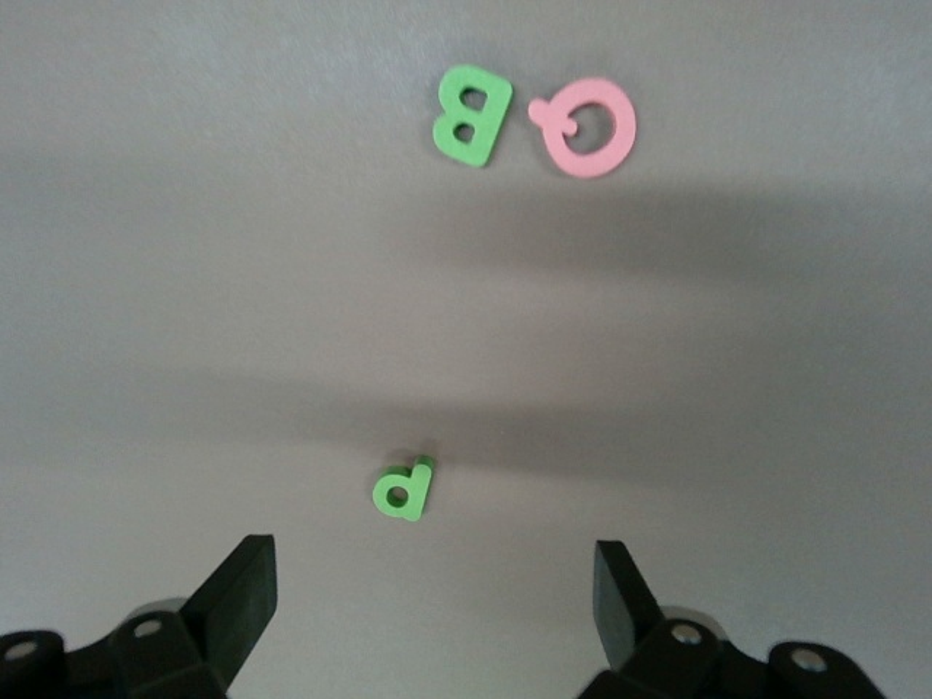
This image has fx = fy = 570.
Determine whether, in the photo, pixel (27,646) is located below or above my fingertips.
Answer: below
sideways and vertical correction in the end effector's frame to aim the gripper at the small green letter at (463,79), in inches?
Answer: 0.3in right, 6.1in up
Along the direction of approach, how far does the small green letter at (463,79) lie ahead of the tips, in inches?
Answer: ~1.8in
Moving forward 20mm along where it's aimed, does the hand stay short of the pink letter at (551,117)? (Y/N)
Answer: Y
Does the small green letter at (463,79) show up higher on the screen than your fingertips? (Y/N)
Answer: Y
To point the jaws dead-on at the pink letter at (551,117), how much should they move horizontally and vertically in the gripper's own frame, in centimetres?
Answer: 3.9cm right, 14.3cm up
